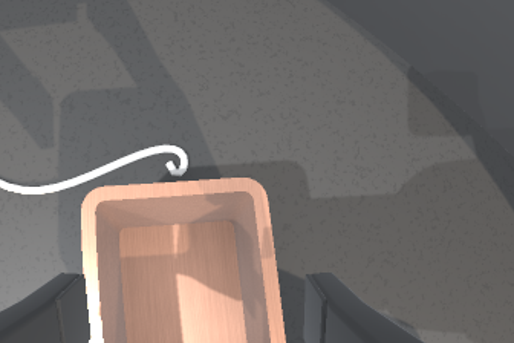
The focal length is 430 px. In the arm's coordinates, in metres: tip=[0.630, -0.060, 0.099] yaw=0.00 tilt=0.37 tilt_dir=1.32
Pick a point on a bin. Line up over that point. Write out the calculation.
Bin: pixel (184, 310)
Going straight down, the gripper lands at: (189, 304)
Gap right in the picture ≈ -0.003 m
Gap up in the picture ≈ -0.003 m
Picture right, in the arm's axes = (cos(yaw), sin(yaw)) = (cos(0.00), sin(0.00)) = (1.000, 0.000)
Picture up, in the arm's axes = (-sin(yaw), cos(yaw)) = (0.000, 1.000)
Move = gap right × picture right + gap up × picture up = -0.003 × (1.000, 0.000) + (-0.003) × (0.000, 1.000) = (-0.003, -0.003) m
Goal = tip + move = (0.630, -0.060) + (-0.003, -0.003) = (0.627, -0.063) m
Length of the move = √((-0.003)² + (-0.003)²) = 0.004 m
Lined up before moving (within 0.02 m)? 0.004 < 0.02, so yes
